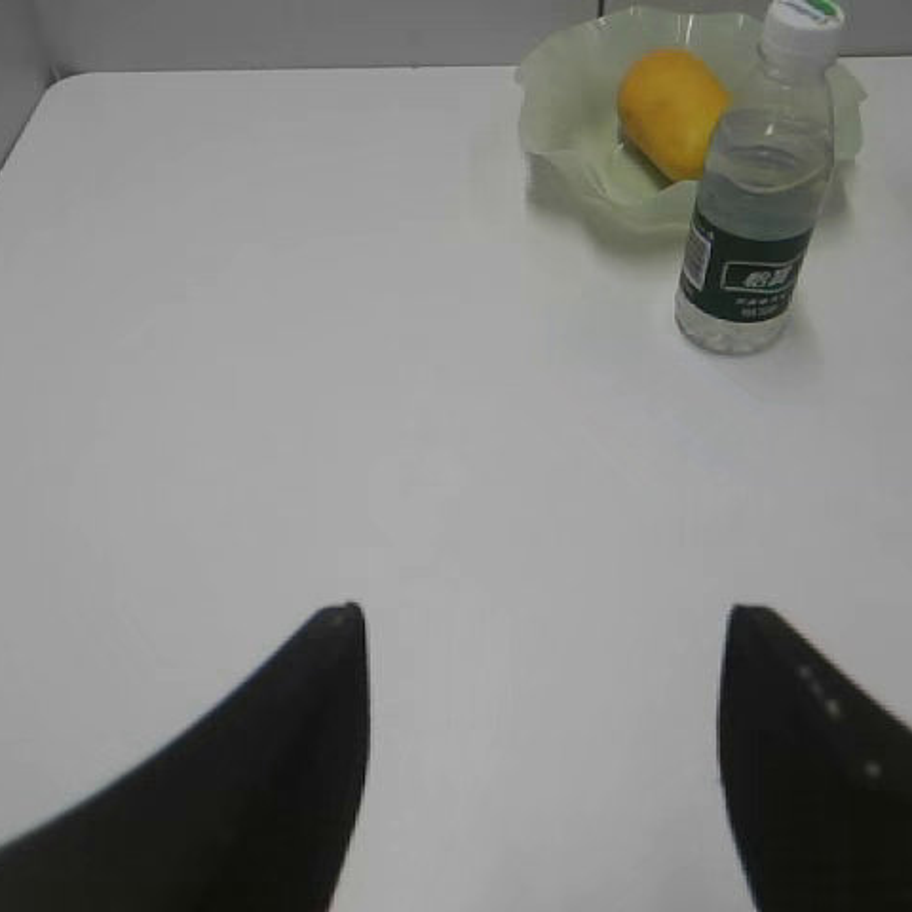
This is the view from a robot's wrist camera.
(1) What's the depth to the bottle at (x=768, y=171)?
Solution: Its depth is about 40.8 cm.
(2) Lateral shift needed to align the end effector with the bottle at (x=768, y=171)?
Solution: Something like 10.3 cm to the right.
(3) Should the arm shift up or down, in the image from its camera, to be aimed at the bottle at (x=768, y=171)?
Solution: Shift up.
